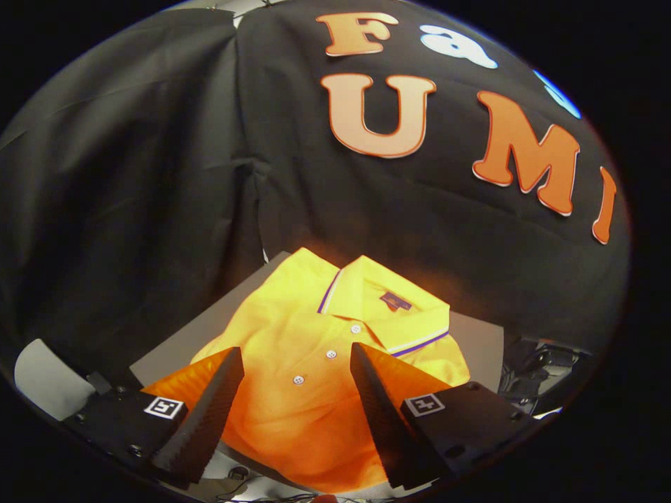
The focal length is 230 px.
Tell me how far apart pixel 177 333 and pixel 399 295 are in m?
0.320

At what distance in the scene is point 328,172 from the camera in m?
0.703

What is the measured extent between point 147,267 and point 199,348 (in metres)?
0.506

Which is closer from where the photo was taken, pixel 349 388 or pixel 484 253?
pixel 349 388

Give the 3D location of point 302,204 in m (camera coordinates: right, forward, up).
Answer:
(-0.117, 0.812, 0.201)

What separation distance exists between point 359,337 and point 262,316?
12.6 cm

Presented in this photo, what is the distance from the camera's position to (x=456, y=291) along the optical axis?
27.76 inches

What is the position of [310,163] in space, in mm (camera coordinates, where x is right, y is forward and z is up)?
(-75, 710, 346)

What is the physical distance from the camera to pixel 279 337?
0.240 metres

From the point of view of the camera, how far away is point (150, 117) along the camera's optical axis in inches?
12.31

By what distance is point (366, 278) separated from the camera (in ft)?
1.128

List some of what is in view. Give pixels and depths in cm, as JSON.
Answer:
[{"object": "grey board", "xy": [173, 346], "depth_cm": 20.9}, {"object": "yellow polo shirt", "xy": [327, 349], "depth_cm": 23.3}]

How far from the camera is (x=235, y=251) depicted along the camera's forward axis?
82.3 centimetres

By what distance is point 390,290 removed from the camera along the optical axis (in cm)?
32.6

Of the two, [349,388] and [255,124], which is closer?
[349,388]

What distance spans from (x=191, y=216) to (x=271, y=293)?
49.7cm

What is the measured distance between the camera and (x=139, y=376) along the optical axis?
0.150 meters

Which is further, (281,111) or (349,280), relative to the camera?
(281,111)
